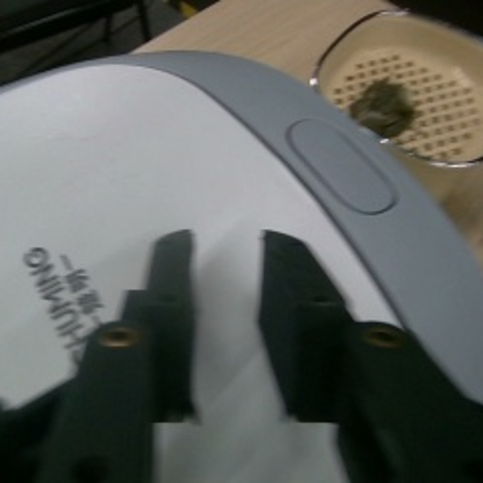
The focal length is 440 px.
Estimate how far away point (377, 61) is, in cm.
37.3
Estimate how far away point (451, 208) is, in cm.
42.5
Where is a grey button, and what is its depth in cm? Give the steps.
Pixel: (343, 168)
Endpoints: (298, 123), (385, 209)
Span in pixels = sqrt((385 - 298)^2 + (209 - 123)^2) = 122 px
Actual span: about 3.8 cm
Distance from the camera = focal length * actual span / span in pixels = 440 * 3.8 / 122 = 13.7 cm
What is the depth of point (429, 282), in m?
0.124
